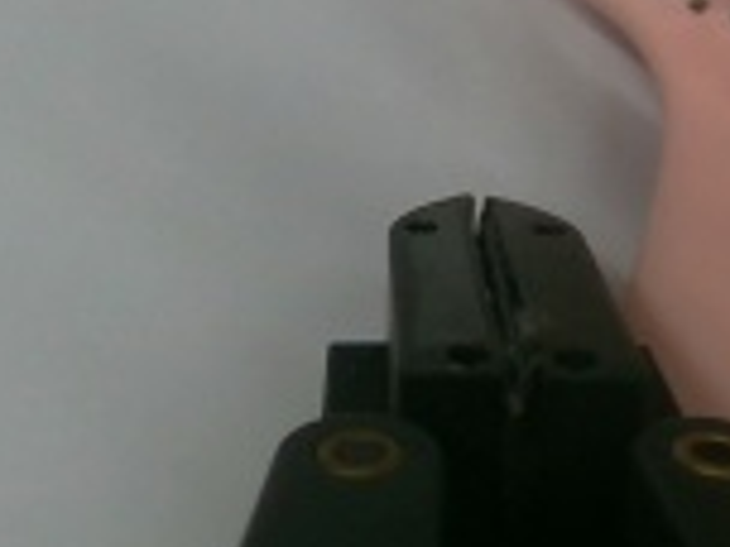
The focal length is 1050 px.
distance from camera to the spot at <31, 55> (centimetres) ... 13.3
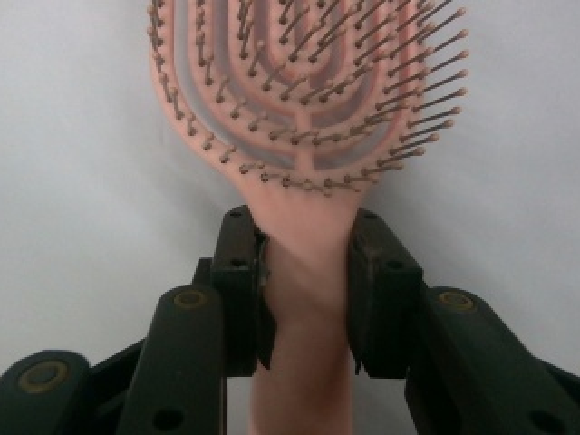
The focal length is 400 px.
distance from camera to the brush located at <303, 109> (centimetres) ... 8.3
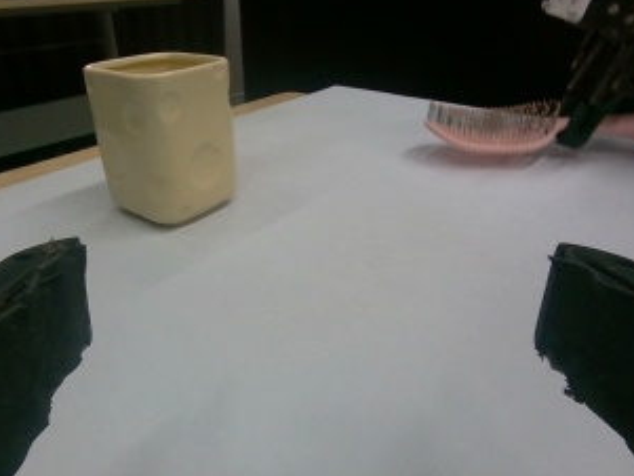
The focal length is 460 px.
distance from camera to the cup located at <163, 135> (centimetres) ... 29.0
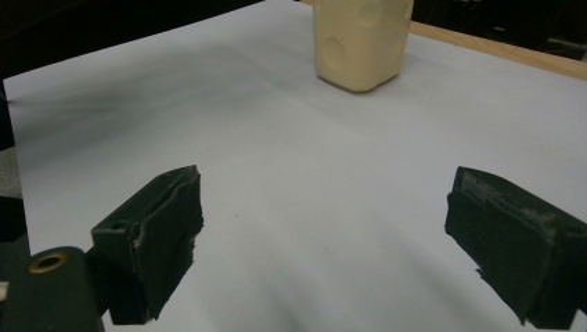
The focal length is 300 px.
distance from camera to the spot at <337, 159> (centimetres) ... 25.7
